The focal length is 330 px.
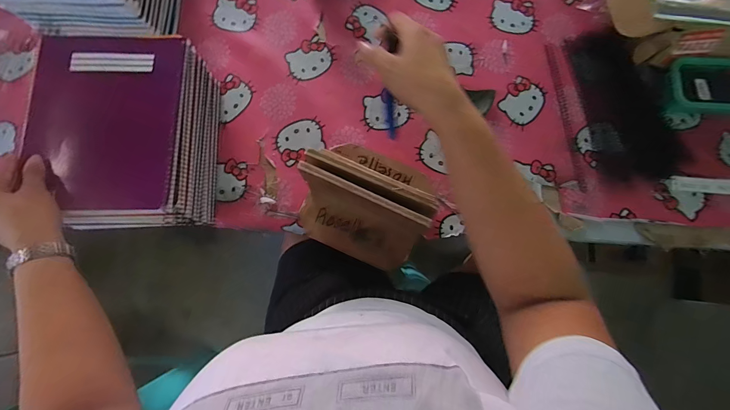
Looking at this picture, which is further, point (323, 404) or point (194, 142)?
point (194, 142)

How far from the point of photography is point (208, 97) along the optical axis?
0.535m

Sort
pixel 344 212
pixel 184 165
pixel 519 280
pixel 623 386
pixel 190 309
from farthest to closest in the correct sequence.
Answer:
pixel 190 309, pixel 344 212, pixel 184 165, pixel 519 280, pixel 623 386

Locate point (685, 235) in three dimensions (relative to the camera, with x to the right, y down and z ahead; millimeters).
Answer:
(506, 49, 521)

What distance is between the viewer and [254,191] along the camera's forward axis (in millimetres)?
547

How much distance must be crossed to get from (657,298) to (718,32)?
2.109 feet

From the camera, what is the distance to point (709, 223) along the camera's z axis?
53.1 centimetres

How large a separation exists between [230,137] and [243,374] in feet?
1.373

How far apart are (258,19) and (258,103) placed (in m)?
0.165

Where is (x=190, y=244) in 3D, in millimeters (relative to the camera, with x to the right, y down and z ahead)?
(-669, 153, 1267)

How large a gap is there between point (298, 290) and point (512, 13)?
2.063 feet

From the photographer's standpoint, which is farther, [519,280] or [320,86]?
[320,86]

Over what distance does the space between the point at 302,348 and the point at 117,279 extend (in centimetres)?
122.8

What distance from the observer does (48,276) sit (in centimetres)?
36.5

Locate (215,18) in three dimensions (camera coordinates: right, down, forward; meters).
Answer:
(-0.273, -0.341, 0.604)

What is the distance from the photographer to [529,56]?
0.596 metres

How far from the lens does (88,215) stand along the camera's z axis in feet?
1.443

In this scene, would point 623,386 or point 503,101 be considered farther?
point 503,101

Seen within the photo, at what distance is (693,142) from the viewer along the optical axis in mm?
552

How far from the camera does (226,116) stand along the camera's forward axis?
57.3 centimetres

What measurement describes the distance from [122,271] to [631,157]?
1.490 metres

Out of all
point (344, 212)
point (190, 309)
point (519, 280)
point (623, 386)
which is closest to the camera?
point (623, 386)

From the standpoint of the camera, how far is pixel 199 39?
0.596 m
